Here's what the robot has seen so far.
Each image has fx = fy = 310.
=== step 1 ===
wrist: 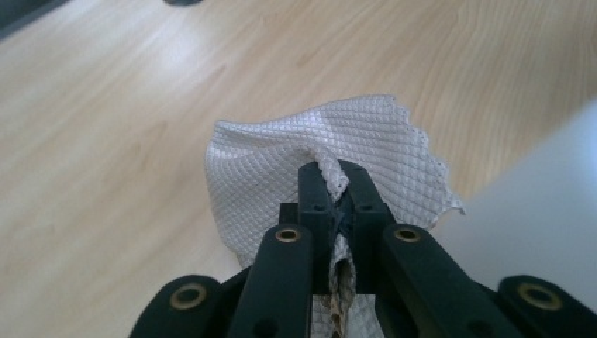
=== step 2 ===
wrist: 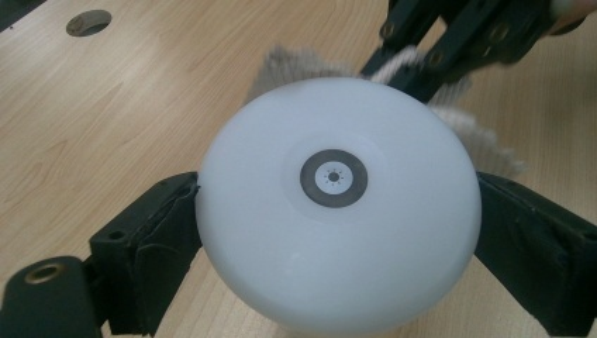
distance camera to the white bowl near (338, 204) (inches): 2.9
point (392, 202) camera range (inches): 2.9
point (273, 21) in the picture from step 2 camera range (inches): 12.7
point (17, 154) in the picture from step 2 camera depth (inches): 9.9
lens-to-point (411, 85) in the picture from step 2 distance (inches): 5.1
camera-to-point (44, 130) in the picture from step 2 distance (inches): 10.4
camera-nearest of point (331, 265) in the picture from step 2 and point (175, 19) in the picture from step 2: point (331, 265) in the picture from step 2
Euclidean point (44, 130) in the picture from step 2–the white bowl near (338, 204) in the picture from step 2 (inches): 11.9
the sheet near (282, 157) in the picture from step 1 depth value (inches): 4.4
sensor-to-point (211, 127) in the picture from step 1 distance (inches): 9.2
